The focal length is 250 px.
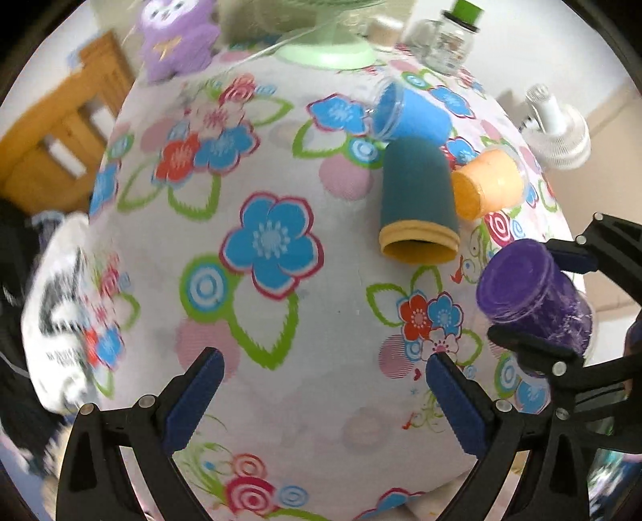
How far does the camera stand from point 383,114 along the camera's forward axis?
0.706ft

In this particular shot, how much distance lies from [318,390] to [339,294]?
80mm

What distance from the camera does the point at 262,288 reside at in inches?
7.60

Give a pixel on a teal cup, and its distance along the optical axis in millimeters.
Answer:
(417, 200), 165 millimeters

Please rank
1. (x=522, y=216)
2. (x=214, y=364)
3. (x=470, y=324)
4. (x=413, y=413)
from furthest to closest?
1. (x=522, y=216)
2. (x=470, y=324)
3. (x=413, y=413)
4. (x=214, y=364)

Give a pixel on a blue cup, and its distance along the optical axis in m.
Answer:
[409, 116], 0.188 m

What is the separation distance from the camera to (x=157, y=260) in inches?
7.36

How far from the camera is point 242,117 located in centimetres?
23.0

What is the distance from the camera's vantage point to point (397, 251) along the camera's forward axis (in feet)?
0.681

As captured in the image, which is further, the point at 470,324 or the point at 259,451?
the point at 470,324

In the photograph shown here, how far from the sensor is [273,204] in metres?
0.210

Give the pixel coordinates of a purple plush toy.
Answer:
(176,36)

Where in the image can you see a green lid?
[467, 11]

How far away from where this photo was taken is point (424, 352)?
0.642ft

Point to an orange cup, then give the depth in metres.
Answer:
(487, 184), 0.184 metres

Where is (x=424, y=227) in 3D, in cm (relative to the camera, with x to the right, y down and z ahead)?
(7.0, -3.6, 15.7)

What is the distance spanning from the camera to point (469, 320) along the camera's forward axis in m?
0.207

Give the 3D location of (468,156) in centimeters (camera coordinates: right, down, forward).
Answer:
(19.4, -16.3, 25.6)

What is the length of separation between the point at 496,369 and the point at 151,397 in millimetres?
284

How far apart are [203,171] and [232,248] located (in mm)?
94

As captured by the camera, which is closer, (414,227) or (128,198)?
(414,227)

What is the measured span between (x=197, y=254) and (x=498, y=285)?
0.733 feet
